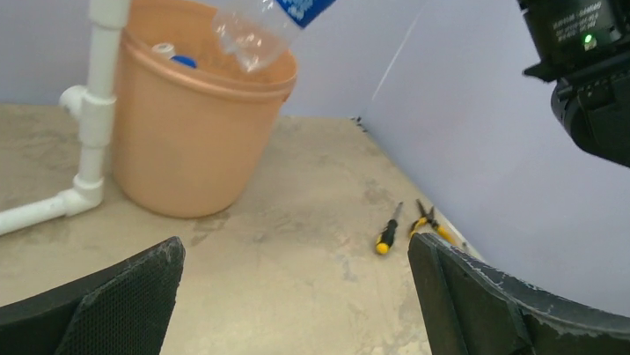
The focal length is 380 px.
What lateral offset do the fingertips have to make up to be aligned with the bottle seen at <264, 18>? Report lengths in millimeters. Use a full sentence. Centering the tool tip on the bottle seen at <264, 18> calls for a sideways translation of 41 mm to the left.
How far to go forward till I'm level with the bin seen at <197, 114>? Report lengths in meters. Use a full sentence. The bin seen at <197, 114> lies ahead of the gripper tips, along the gripper axis, by 0.264 m.
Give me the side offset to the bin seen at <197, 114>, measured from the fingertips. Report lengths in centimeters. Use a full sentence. For the fingers to line up with the bin seen at <197, 114>, the hand should shift 13.6 cm to the left.
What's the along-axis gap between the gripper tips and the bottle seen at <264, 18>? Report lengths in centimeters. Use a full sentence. The approach depth from the fingertips to the bottle seen at <264, 18> is about 23.2 cm.
